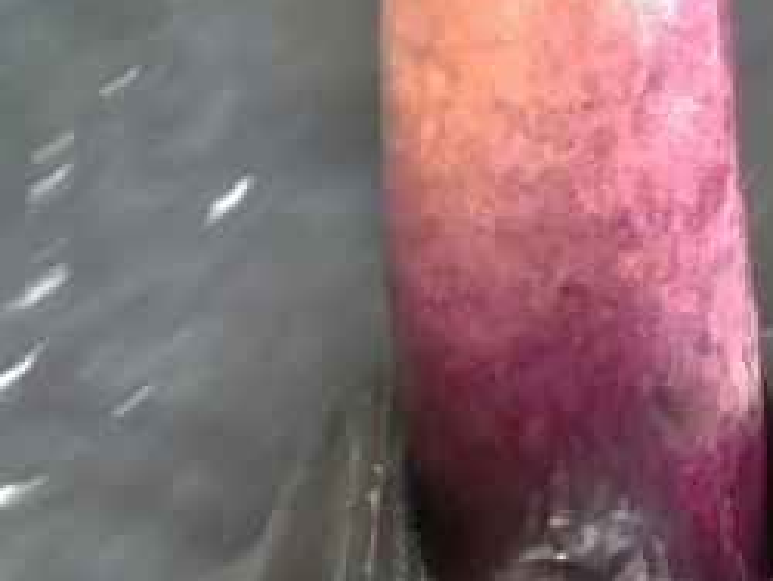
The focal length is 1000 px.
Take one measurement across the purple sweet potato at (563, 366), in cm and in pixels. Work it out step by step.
Physical span ~ 3.4 cm
Edge pixels: (403, 379), (758, 351)
Span in pixels = sqrt((758 - 403)**2 + (379 - 351)**2) = 356 px
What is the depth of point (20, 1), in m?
0.150
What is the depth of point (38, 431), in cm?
17.8
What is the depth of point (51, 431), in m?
0.180
